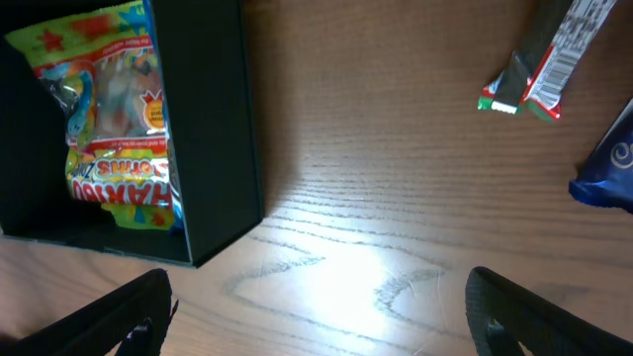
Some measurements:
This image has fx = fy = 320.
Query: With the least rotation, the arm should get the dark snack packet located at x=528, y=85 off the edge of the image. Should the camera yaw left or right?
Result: Left.
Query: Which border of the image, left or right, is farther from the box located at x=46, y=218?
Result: Right.
